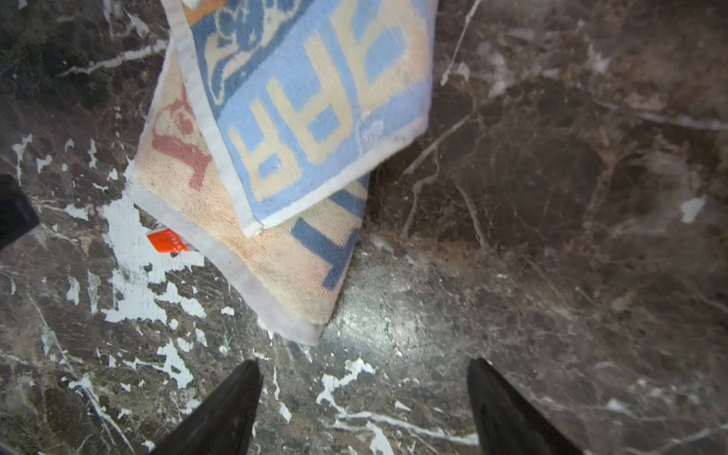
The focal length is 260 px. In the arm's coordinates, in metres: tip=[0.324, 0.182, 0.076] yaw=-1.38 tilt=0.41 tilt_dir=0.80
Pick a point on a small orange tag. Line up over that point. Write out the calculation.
Small orange tag: pixel (165, 240)
Where the gripper would land: (385, 300)
Offset right in the picture ~ -0.155 m
Offset up in the picture ~ 0.031 m
Picture right, in the arm's axes = (cos(yaw), sin(yaw)) = (cos(-1.38), sin(-1.38)) = (0.190, -0.982)
Picture up, in the arm's axes = (-sin(yaw), cos(yaw)) = (0.982, 0.190)
Move = offset right * picture right + offset up * picture up = -0.155 * (0.190, -0.982) + 0.031 * (0.982, 0.190) = (0.001, 0.158) m
New position = tip + move = (0.324, 0.182) + (0.001, 0.158) = (0.325, 0.340) m
Distance to move = sqrt(0.001**2 + 0.158**2) = 0.158 m
Lined up before moving (within 0.02 m)? 0.158 >= 0.02, so no
